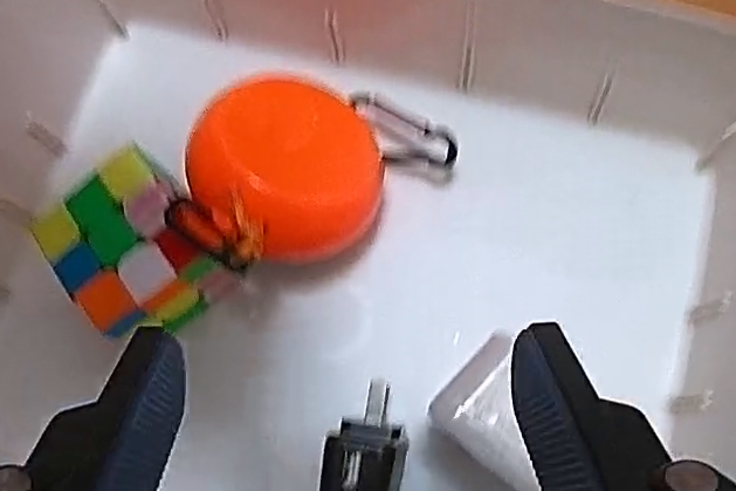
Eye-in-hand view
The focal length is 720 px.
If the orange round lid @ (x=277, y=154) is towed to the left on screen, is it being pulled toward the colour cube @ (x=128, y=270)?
yes

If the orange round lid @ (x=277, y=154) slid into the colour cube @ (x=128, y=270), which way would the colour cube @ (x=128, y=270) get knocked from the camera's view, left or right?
left

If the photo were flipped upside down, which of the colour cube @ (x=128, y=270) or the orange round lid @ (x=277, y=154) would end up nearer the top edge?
the colour cube

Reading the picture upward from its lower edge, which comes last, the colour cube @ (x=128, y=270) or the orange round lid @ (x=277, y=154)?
the orange round lid

